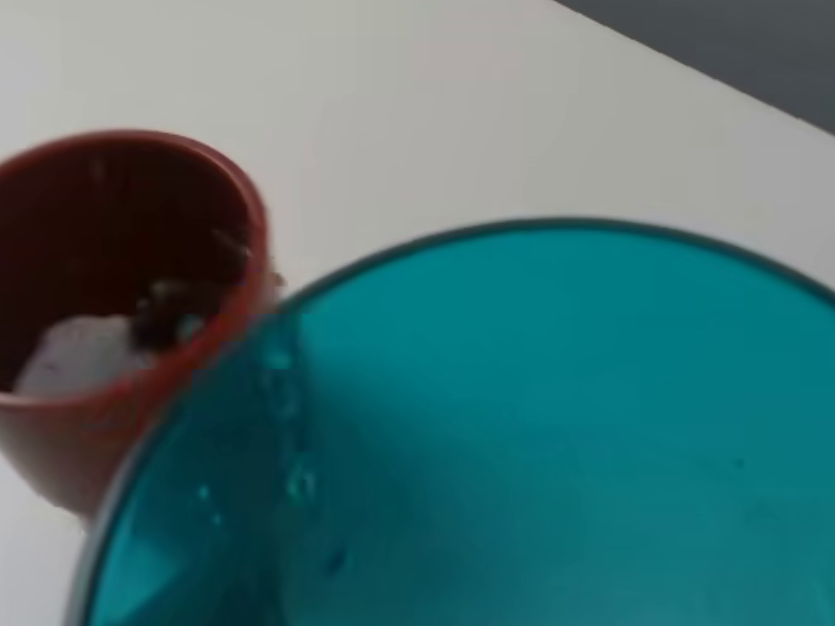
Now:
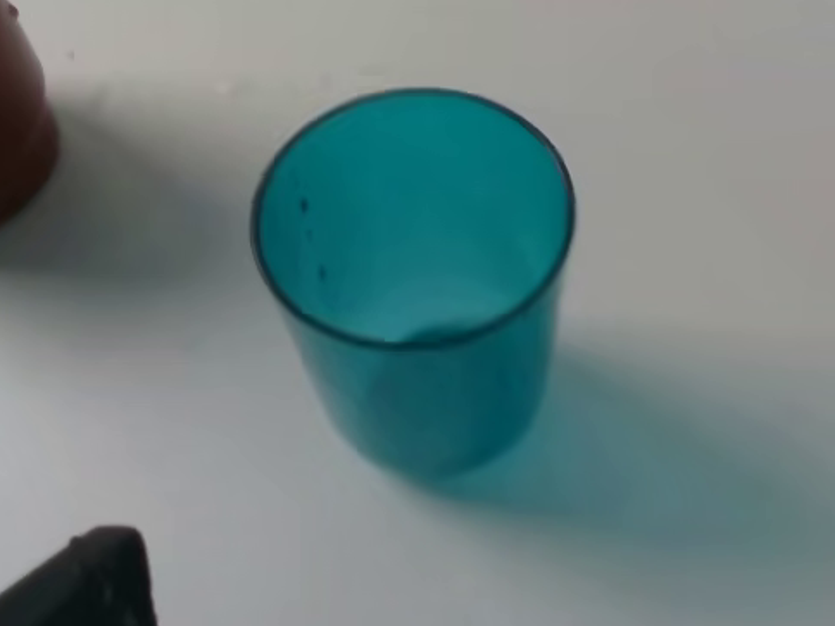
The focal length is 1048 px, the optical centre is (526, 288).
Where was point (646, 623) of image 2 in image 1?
out of view
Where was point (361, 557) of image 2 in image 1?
out of view
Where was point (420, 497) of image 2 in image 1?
out of view
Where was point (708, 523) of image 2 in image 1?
out of view
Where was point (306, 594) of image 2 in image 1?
out of view
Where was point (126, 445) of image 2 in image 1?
out of view
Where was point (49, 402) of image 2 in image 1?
out of view
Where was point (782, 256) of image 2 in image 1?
out of view
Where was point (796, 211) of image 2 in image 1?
out of view
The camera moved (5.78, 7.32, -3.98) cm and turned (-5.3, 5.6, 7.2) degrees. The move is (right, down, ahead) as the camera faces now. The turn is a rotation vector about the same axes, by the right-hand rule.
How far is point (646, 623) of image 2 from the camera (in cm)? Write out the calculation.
In image 1: out of view, so can't triangulate
Depth ≈ 29.3 cm
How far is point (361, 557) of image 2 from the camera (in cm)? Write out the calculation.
In image 1: out of view, so can't triangulate
Depth ≈ 29.9 cm
